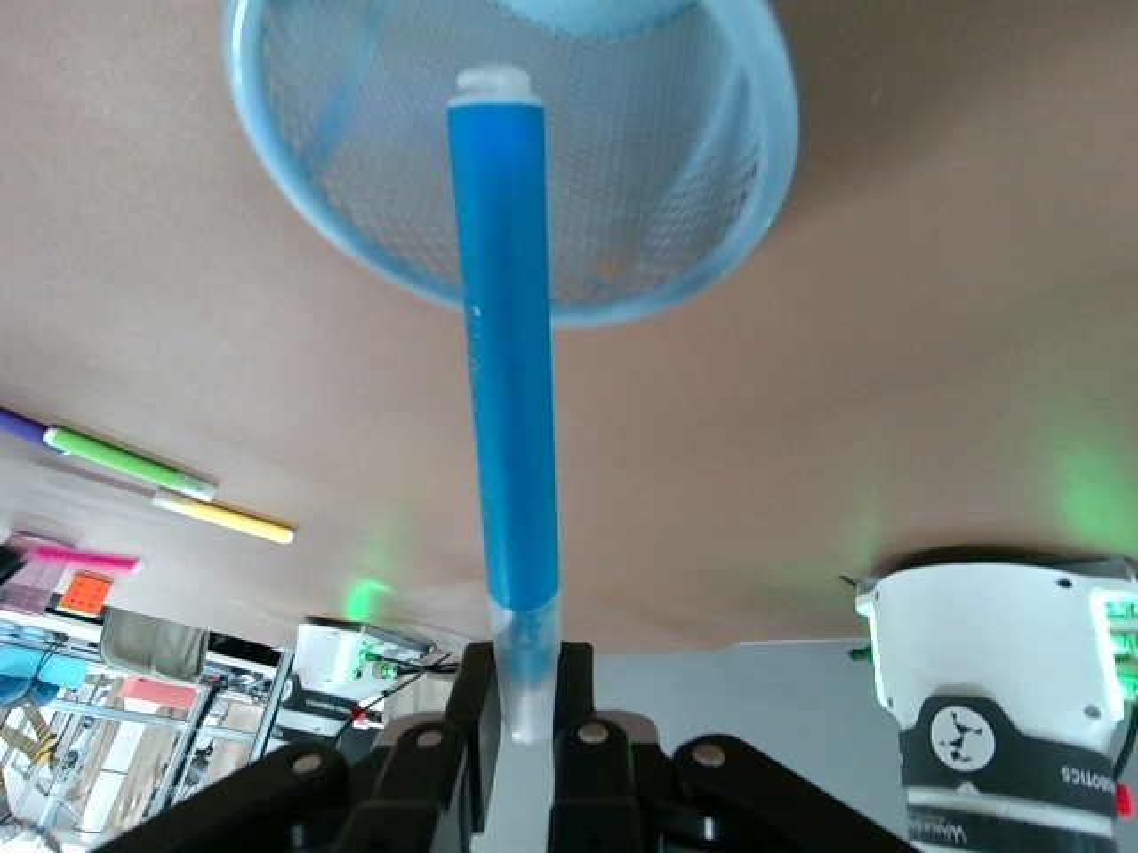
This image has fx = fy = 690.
Verify: width of the blue marker at column 495, row 119 > 3 cm?
No
What's the straight distance from the blue marker at column 495, row 119 over to the pink marker at column 112, row 564 in cm? Number only.
116.9
